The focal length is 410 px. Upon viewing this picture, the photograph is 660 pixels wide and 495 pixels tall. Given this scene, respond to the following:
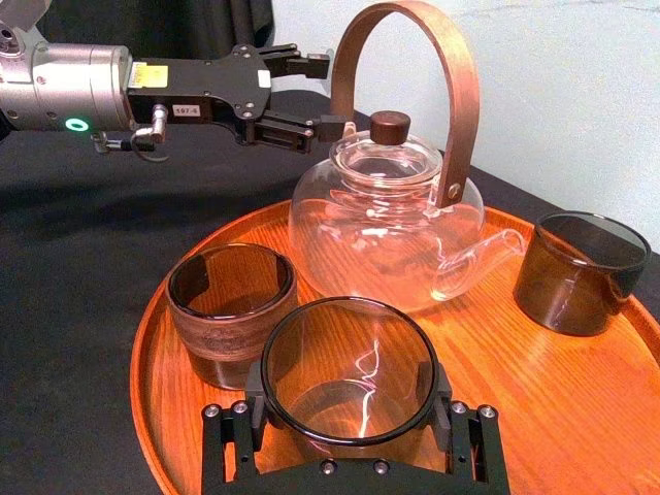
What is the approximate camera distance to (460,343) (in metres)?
0.265

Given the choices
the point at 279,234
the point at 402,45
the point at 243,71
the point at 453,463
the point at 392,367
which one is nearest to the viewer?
the point at 453,463

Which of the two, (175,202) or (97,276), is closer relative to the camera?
(97,276)

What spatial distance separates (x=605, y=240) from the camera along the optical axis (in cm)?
27.7

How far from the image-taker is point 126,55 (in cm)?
27.8

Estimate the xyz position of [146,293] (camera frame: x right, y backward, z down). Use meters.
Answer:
(-0.140, -0.307, 0.030)

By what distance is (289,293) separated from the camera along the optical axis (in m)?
0.216

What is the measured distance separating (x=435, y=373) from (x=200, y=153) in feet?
1.519

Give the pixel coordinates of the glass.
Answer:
[348, 356]

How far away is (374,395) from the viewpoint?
200 millimetres

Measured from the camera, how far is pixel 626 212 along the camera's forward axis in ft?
1.263

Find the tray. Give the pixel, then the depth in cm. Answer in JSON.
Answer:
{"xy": [578, 401], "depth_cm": 23.0}

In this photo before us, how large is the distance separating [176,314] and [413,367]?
0.118 m

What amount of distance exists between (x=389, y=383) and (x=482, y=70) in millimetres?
425

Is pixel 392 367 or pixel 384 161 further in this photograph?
pixel 384 161

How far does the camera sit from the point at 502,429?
21.7 centimetres

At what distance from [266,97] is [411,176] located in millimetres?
121

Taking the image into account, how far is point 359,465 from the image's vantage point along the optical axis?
0.122m

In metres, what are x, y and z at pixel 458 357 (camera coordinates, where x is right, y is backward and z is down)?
(0.080, -0.257, 0.066)
